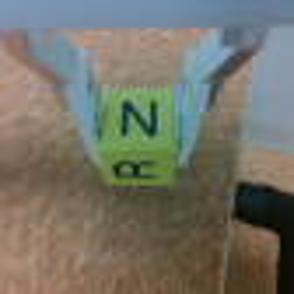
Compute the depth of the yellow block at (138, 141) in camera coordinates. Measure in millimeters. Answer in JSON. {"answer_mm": 174}
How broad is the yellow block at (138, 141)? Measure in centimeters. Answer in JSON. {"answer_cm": 3.3}
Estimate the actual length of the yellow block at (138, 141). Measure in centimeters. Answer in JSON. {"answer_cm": 5.0}
